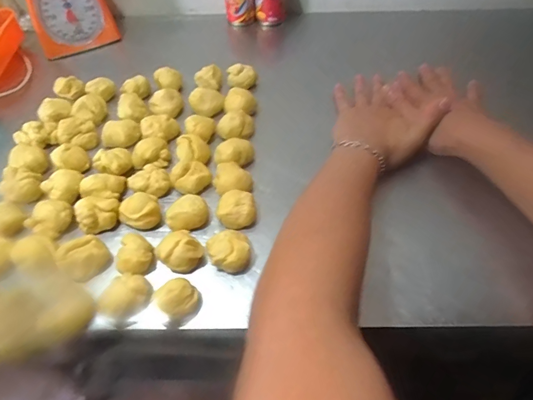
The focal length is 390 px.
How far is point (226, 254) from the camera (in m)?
0.386
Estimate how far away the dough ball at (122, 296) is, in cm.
37.4
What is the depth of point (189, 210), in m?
0.416
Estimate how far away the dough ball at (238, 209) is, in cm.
43.7
